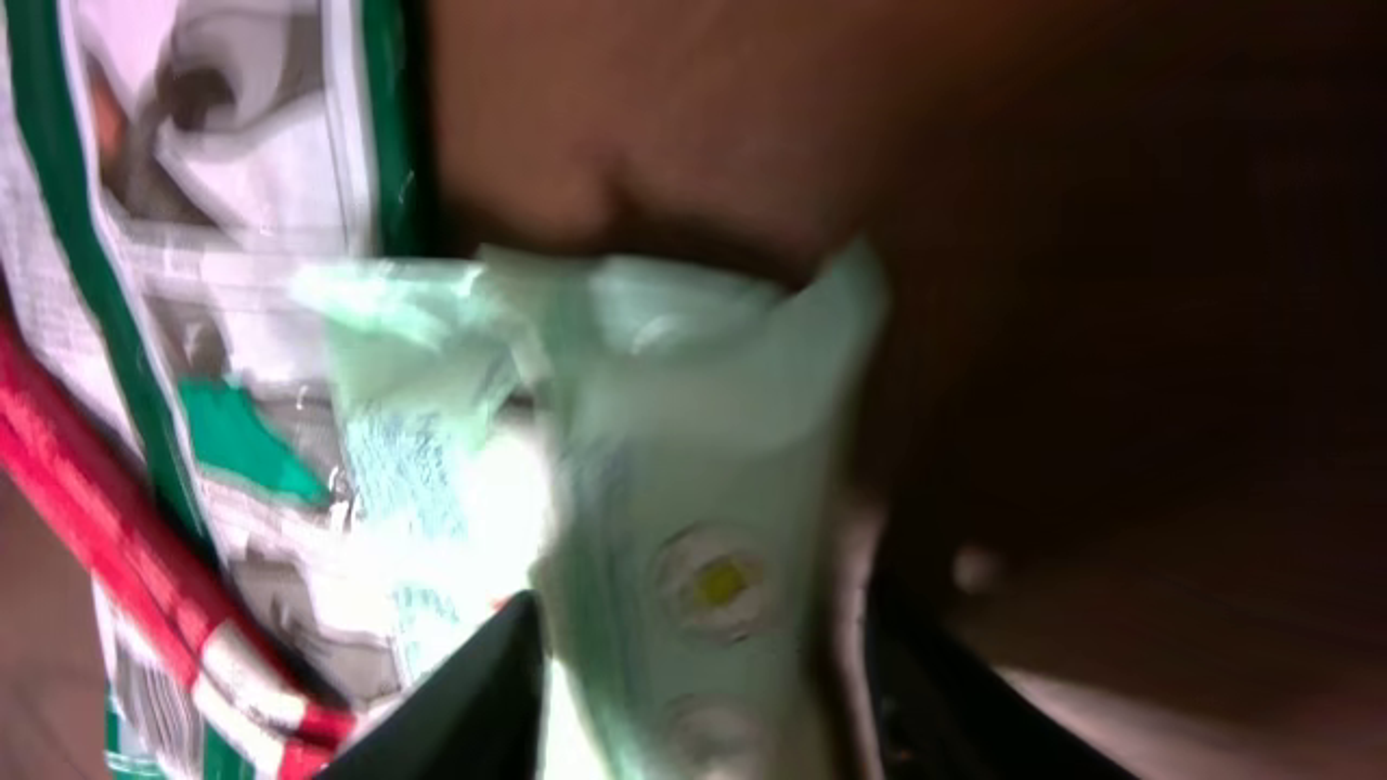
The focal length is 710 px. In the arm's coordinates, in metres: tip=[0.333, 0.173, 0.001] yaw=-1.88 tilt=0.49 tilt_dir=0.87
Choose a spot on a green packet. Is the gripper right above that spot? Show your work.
Green packet: pixel (614, 393)
Spot straight below the gripper: (685, 644)
Offset right in the picture ≈ -0.005 m
Offset up in the picture ≈ 0.036 m
Picture right, in the arm's axes = (cos(yaw), sin(yaw)) = (cos(-1.88), sin(-1.88)) = (-0.304, -0.953)
Picture up, in the arm's axes = (-sin(yaw), cos(yaw)) = (0.953, -0.304)
Move = offset right * picture right + offset up * picture up = -0.005 * (-0.304, -0.953) + 0.036 * (0.953, -0.304) = (0.036, -0.006) m
New position = tip + move = (0.333, 0.173) + (0.036, -0.006) = (0.369, 0.167) m
Distance to move = sqrt(0.036^2 + (-0.006)^2) = 0.036 m
Lined up (within 0.02 m)? 0.036 >= 0.02, so no
